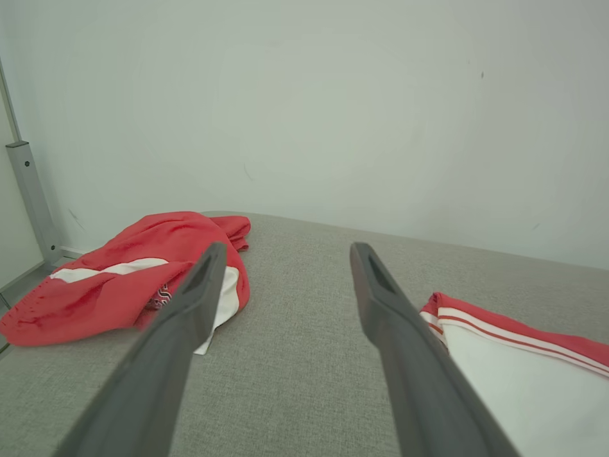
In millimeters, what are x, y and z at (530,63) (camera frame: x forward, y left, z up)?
(487, -343, 251)

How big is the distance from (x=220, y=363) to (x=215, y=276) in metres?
0.170

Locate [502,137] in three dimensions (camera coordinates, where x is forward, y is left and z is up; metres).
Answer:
(0.530, -0.328, 0.151)

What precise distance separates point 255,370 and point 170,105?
550 millimetres

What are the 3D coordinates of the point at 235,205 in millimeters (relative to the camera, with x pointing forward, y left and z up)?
(653, 143, 48)

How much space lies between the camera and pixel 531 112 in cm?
51.0

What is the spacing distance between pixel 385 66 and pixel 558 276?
392 mm

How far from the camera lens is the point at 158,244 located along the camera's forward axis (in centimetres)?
31.7

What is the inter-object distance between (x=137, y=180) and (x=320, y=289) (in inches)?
21.60

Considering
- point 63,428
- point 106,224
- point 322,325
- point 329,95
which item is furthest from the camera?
point 106,224

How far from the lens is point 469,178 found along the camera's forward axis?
562mm

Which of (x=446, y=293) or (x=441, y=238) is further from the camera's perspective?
(x=441, y=238)

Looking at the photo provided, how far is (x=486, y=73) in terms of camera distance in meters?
0.502

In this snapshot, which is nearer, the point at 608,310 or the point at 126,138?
the point at 608,310

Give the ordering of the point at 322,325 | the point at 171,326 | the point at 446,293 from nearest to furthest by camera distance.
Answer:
1. the point at 171,326
2. the point at 322,325
3. the point at 446,293

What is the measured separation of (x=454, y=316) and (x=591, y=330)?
159 millimetres

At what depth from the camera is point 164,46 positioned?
1.822 ft

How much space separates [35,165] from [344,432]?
876 millimetres

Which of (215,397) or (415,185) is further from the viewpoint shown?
(415,185)

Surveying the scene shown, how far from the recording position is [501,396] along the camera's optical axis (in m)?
0.209

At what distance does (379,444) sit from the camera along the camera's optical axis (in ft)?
0.616

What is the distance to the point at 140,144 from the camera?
2.082ft

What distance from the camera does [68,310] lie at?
255 mm
